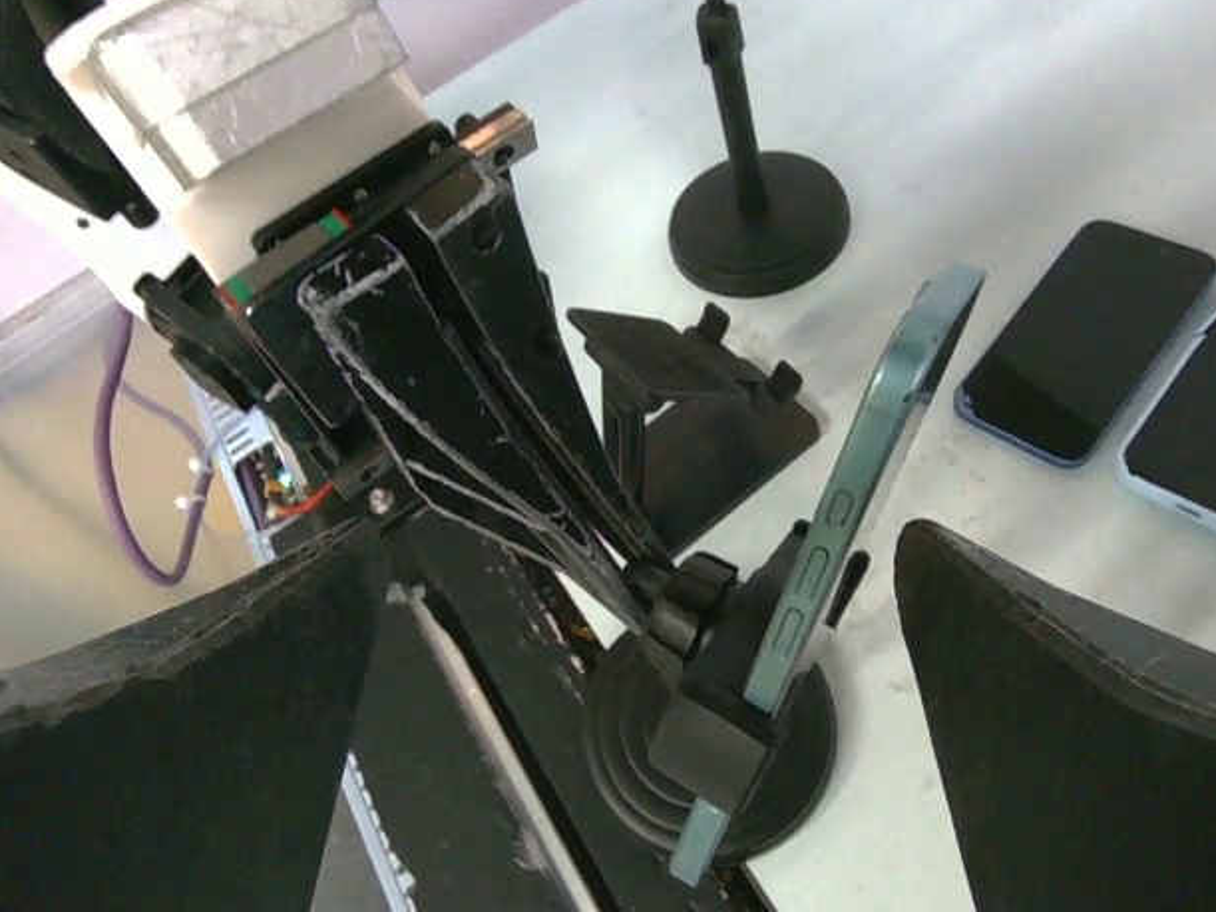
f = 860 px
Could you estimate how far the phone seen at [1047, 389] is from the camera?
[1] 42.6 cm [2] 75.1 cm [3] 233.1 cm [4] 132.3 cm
1
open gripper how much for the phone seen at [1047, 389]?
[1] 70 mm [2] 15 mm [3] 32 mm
1
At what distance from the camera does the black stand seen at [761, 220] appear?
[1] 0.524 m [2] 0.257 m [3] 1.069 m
1
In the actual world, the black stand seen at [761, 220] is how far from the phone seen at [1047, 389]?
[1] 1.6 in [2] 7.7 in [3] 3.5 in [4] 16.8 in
2
